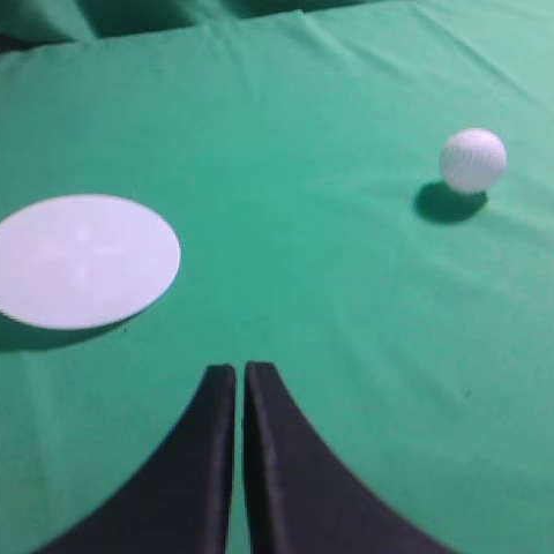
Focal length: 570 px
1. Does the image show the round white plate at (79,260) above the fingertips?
yes
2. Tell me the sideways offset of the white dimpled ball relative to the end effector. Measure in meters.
right 0.145 m
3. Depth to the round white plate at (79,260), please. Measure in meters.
0.342 m
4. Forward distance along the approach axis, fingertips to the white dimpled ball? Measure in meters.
0.250 m
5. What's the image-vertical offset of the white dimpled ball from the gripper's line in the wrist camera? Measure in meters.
up 0.006 m
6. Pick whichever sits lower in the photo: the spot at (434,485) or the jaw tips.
the spot at (434,485)
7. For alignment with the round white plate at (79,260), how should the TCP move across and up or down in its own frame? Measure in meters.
left 0.096 m, down 0.051 m
